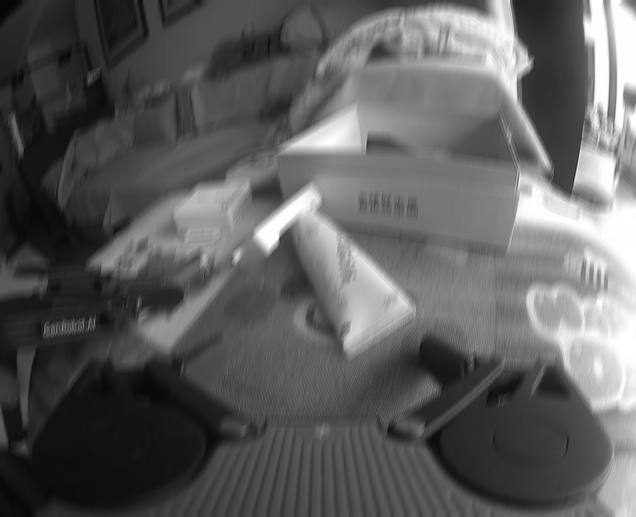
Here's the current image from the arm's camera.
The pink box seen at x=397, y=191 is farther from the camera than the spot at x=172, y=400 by 14.7 centimeters.
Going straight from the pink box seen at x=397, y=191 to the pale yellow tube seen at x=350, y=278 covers 8.2 centimeters.
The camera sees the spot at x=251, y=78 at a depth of 108.9 centimeters.
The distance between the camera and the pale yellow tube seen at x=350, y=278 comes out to 18.0 centimeters.
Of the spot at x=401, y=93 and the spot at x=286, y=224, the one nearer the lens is the spot at x=286, y=224.
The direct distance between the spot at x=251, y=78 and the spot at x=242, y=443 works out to 138.6 centimeters.
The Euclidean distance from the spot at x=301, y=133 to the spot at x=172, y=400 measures 59.5 centimeters.
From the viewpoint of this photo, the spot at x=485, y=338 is 14.8 centimeters away.
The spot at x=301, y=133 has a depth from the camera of 57.1 centimeters.
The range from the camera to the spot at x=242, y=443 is 4.9 centimeters.
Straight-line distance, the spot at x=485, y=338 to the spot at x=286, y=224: 16.0 centimeters.
